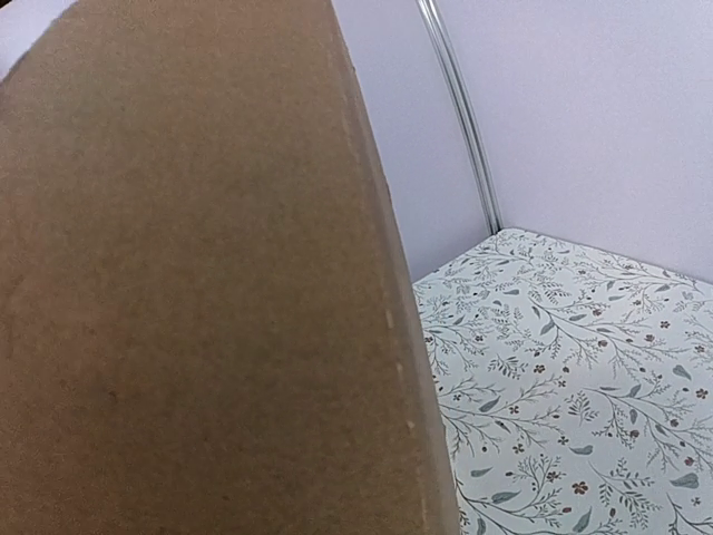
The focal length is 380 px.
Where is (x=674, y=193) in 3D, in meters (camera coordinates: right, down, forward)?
(0.511, -0.117, 0.458)

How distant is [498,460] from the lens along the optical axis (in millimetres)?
383

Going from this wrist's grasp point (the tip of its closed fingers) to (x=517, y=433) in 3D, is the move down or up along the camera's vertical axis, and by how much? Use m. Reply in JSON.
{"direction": "down", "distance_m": 0.151}

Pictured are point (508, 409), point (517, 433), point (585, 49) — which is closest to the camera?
point (517, 433)

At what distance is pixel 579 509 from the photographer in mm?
284

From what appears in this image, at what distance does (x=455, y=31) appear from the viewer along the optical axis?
2.374 feet

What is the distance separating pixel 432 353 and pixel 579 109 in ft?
1.66

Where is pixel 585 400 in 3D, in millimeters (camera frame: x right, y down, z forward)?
(287, 170, 400)

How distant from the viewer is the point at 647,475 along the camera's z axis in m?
0.28

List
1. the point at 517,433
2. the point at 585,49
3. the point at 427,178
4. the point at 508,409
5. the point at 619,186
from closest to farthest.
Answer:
the point at 517,433 → the point at 508,409 → the point at 585,49 → the point at 619,186 → the point at 427,178

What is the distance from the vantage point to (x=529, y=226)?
2.754 ft

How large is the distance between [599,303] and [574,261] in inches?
6.07

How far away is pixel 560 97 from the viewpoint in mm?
585

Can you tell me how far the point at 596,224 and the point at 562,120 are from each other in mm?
214

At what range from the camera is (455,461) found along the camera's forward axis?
406 mm

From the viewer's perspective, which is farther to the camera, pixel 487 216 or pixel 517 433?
pixel 487 216

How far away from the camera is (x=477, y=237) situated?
95.2 centimetres

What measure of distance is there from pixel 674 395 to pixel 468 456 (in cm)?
27.4

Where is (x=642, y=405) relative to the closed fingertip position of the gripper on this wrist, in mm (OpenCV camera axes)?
(343, 116, 256)

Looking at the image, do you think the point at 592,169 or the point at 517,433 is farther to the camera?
the point at 592,169

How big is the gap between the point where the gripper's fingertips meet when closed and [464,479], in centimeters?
36.6

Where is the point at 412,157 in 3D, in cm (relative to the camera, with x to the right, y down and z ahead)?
(12.2, -24.1, 82.0)

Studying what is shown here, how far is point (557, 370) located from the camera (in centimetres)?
46.4

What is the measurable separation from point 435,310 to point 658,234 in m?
0.45

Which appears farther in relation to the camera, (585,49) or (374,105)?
(374,105)

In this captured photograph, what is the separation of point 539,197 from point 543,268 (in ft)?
0.58
